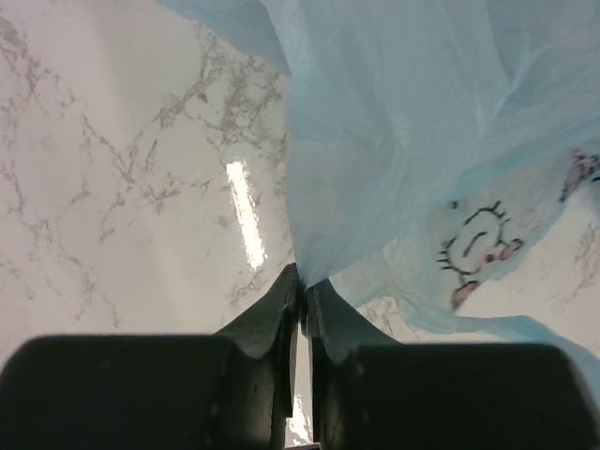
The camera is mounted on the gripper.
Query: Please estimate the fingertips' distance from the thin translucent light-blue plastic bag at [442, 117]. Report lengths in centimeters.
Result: 16.1 centimetres
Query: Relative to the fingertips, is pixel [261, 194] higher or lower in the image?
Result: higher
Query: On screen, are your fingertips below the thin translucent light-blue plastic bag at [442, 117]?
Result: yes
